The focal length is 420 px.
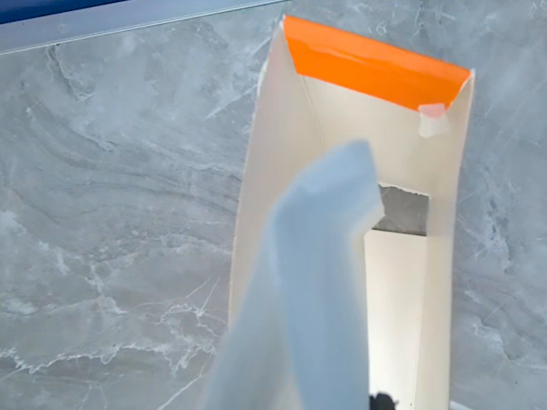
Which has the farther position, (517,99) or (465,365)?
(517,99)

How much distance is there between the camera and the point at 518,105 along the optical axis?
221 millimetres

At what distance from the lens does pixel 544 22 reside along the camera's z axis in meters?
0.23

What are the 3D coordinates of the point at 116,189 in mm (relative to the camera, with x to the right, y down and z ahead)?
(-81, -9, 257)

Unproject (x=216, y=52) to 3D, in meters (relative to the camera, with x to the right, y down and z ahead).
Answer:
(-0.032, -0.087, 0.265)

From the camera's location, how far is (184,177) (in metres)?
0.25

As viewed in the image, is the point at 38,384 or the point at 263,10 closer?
the point at 38,384

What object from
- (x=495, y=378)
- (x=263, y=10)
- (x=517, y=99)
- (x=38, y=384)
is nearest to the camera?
(x=495, y=378)

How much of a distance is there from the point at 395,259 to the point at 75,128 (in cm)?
19.3

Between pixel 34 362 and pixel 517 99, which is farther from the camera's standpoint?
pixel 34 362

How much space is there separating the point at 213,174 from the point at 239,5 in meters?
0.11

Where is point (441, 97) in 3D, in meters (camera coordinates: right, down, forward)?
(0.044, -0.027, 0.104)

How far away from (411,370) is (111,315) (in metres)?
0.15

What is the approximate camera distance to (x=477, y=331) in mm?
202

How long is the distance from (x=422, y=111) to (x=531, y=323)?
0.493 ft

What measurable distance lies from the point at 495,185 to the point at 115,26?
253 millimetres

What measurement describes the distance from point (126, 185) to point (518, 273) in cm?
21.7

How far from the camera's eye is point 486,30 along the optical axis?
234mm

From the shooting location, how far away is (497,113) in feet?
0.73

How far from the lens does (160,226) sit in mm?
248

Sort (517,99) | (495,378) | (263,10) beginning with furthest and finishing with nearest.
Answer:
(263,10) > (517,99) > (495,378)

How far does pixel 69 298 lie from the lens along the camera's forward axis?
24.9 cm

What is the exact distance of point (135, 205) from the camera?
9.96 inches
